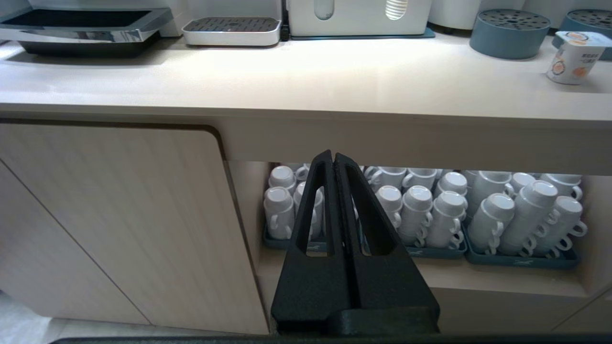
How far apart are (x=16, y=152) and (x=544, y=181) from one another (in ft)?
3.438

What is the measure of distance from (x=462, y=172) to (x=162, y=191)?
74.3cm

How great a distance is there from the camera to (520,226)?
29.24 inches

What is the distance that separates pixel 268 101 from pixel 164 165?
0.695ft

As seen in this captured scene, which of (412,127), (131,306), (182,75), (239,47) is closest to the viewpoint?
(412,127)

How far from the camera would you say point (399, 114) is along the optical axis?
422 millimetres

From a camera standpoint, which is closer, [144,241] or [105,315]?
[144,241]

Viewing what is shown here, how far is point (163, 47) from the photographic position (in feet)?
2.015

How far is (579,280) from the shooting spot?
76.2 cm

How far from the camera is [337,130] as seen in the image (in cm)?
44.9

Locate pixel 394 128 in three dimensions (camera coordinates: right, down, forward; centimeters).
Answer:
(12.3, -6.6, 43.8)

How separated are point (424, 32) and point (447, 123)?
0.319 meters

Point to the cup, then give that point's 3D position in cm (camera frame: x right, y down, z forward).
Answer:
(571, 57), at (38.6, -17.2, 45.2)

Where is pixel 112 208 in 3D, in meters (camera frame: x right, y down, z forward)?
(-0.382, 0.065, 0.609)

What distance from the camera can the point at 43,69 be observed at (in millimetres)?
547

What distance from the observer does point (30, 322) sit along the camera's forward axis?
1113mm

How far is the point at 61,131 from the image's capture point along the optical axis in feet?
1.584

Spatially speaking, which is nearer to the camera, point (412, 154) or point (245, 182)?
point (412, 154)
